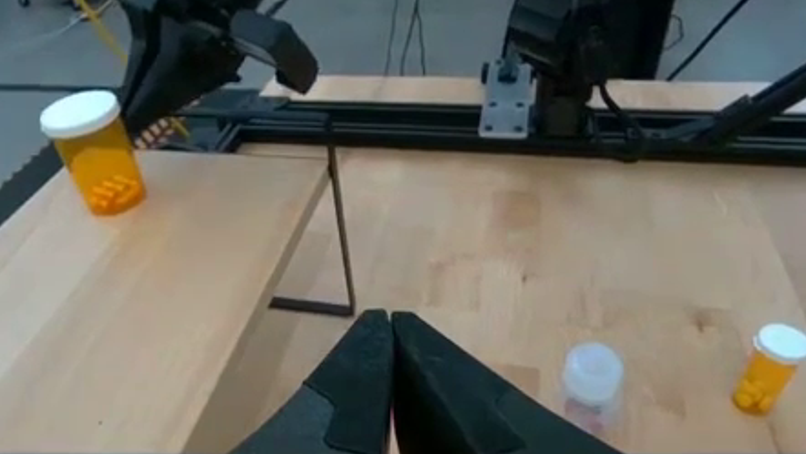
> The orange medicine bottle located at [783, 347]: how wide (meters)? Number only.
0.026
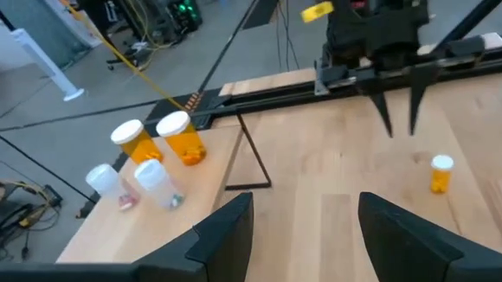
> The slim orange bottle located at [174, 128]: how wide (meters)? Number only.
0.038
